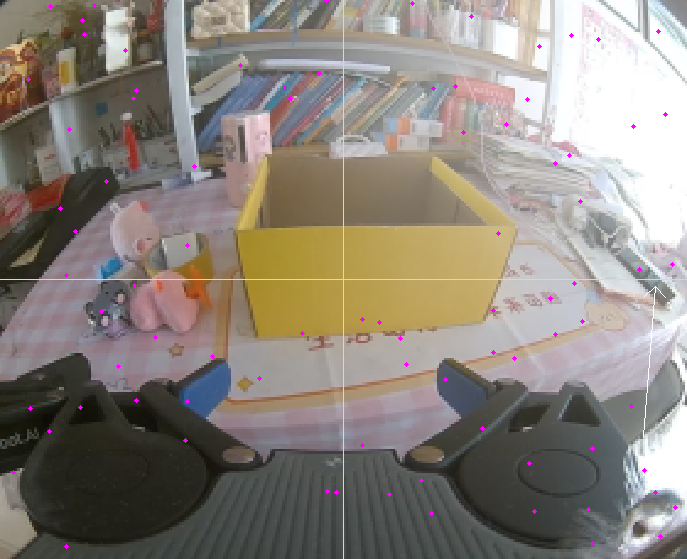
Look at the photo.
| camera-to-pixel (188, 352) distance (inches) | 11.2 |
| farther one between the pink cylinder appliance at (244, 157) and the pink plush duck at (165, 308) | pink cylinder appliance |
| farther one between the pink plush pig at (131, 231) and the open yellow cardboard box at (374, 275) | pink plush pig |
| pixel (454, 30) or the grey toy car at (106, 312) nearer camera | grey toy car at (106, 312) |
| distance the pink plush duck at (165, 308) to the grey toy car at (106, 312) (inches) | 2.8 |
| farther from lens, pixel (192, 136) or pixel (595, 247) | pixel (192, 136) |
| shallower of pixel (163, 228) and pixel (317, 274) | pixel (317, 274) |
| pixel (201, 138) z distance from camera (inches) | 26.6 |
